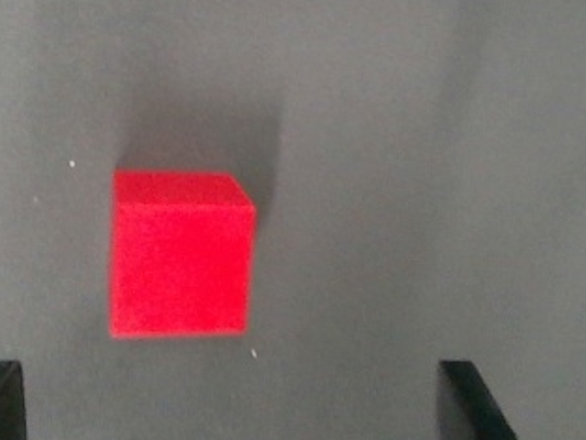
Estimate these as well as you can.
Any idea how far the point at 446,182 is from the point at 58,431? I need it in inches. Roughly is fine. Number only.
5
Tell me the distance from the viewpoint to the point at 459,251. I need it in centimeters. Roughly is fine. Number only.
24
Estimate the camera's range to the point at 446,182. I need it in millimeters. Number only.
230
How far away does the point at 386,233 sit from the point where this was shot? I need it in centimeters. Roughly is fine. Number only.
23
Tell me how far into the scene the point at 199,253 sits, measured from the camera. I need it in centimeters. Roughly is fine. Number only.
18
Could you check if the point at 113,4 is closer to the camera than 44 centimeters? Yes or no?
Yes.
